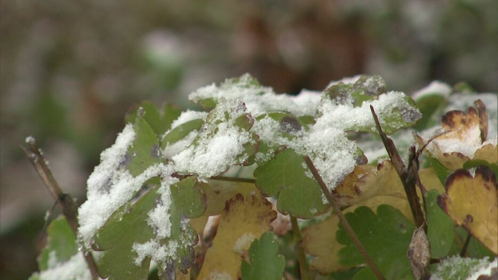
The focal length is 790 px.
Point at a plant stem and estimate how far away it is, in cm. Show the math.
Position in the image: (404, 174)
Endpoints: (371, 105), (425, 231)
Size in pixels = √((425 - 371)² + (231 - 105)²) = 137 px
Physical size ≈ 4.2 cm
Depth = focal length × physical size / size in pixels = 790 × 4.2 / 137 = 24.2 cm
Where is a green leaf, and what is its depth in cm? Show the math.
Position in the image: (143, 233)
Endpoints: (98, 266), (203, 196)
Size in pixels = √((203 - 98)² + (266 - 196)²) = 126 px
Physical size ≈ 4.2 cm
Depth = focal length × physical size / size in pixels = 790 × 4.2 / 126 = 26.3 cm
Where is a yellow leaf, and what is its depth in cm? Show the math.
Position in the image: (327, 231)
Endpoints: (309, 254), (405, 199)
Size in pixels = √((405 - 309)² + (254 - 199)²) = 111 px
Physical size ≈ 3.9 cm
Depth = focal length × physical size / size in pixels = 790 × 3.9 / 111 = 27.8 cm
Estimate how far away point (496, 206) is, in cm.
23.2
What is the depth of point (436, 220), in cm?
25.3
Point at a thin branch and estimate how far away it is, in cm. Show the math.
Position in the image: (57, 196)
Endpoints: (29, 141), (98, 278)
Size in pixels = √((98 - 29)² + (278 - 141)²) = 153 px
Physical size ≈ 5.5 cm
Depth = focal length × physical size / size in pixels = 790 × 5.5 / 153 = 28.4 cm
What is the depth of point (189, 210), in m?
0.258
